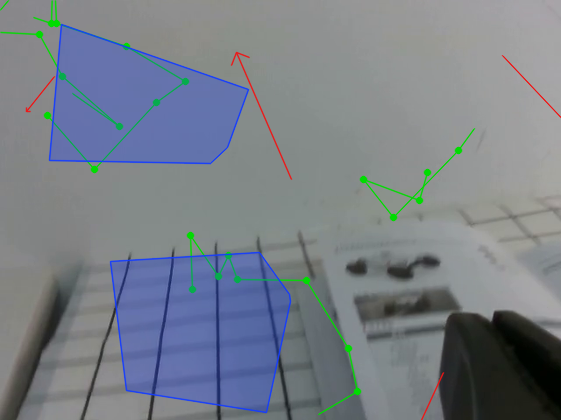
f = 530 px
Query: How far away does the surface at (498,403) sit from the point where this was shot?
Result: 76 mm
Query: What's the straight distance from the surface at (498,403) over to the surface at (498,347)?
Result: 19 mm
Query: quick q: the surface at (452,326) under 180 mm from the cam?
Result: yes
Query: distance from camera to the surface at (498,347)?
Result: 93 mm
